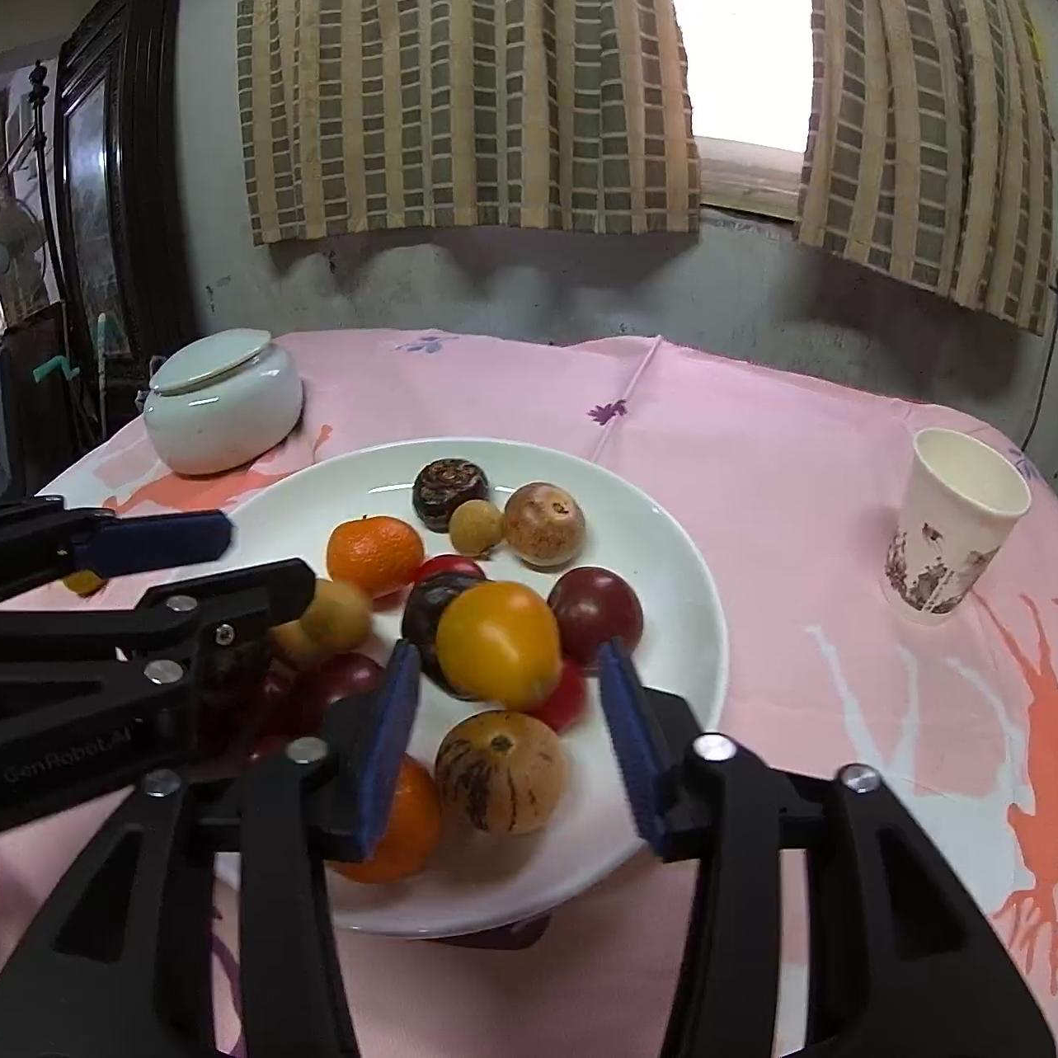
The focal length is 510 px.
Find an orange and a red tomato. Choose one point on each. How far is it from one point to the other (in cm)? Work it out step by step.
Orange: at (378, 553), depth ≈ 21.3 cm
Red tomato: at (442, 564), depth ≈ 21.3 cm
Gap in the image plane ≈ 2.9 cm
Depth gap = 21.3 − 21.3 = 0.0 cm
Total distance = √(gap in the image plane² + depth gap²) = √(2.9² + 0.0²) = 2.9 cm
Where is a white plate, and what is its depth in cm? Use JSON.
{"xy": [483, 881], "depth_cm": 12.9}
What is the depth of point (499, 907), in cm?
11.0
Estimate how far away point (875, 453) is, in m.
0.303
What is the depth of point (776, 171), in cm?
60.4
